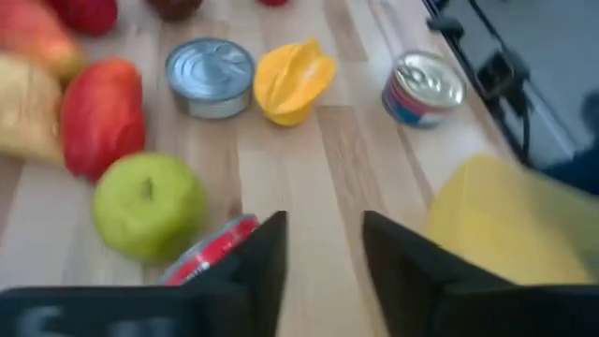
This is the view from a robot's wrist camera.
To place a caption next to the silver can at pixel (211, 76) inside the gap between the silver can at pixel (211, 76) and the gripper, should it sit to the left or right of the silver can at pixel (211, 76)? right
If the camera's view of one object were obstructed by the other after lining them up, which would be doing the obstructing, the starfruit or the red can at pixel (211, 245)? the red can
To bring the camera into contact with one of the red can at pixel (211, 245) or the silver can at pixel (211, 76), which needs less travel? the red can
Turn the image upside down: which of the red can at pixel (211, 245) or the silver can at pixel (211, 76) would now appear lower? the silver can
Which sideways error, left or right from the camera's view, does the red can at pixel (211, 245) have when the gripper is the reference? left
